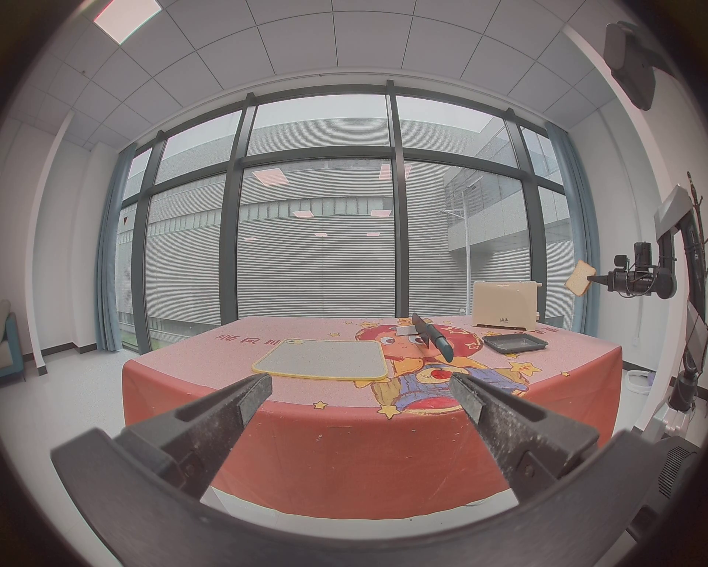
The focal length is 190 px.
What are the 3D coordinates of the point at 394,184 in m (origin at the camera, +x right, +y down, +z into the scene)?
(0.347, -0.819, 1.493)

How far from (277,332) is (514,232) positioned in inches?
82.15

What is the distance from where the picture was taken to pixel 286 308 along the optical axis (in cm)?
159.3

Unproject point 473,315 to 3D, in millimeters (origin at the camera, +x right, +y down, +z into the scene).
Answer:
(433, 120, 619)

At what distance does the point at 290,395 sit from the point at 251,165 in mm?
2016

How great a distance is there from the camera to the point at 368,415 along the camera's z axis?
0.22 meters

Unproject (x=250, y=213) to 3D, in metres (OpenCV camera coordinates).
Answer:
(-0.927, -0.629, 1.588)

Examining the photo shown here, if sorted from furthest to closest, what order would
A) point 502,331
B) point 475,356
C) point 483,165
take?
1. point 483,165
2. point 502,331
3. point 475,356

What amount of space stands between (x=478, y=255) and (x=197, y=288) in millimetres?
2641

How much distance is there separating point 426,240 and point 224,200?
1.79 metres

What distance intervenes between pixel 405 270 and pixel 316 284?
72.2 cm

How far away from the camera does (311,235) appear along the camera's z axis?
157.4 centimetres

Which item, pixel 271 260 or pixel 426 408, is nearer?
pixel 426 408

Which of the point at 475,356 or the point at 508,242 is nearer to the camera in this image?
the point at 475,356

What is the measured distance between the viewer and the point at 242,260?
63.04 inches

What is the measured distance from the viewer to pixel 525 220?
1456 mm

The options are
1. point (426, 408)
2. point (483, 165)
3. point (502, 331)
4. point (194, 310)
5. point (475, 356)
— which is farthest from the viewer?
point (194, 310)

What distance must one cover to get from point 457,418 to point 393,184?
1663mm

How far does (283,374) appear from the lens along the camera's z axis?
0.31 m

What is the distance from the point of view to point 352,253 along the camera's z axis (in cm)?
156.5

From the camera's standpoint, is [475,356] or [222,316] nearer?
[475,356]

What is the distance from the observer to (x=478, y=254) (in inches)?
59.34

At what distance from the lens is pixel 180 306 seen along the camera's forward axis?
1.59 meters
